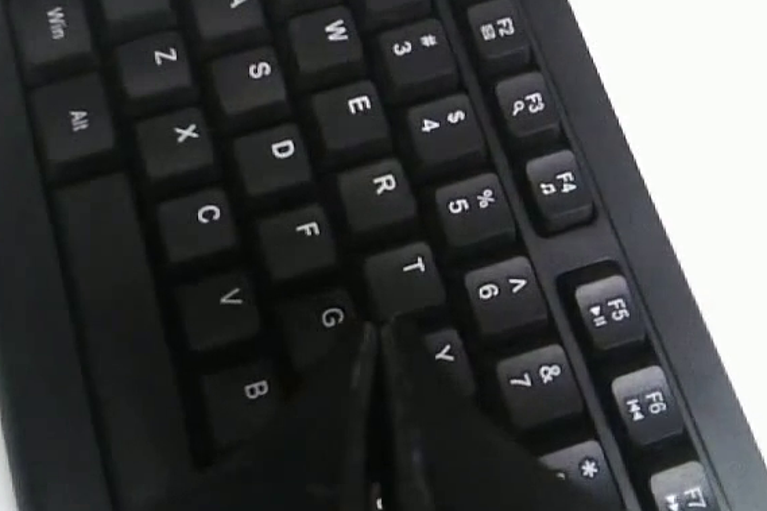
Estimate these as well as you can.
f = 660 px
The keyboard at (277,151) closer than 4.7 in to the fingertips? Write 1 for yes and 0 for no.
1
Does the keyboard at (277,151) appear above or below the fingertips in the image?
above
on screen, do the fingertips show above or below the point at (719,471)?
above
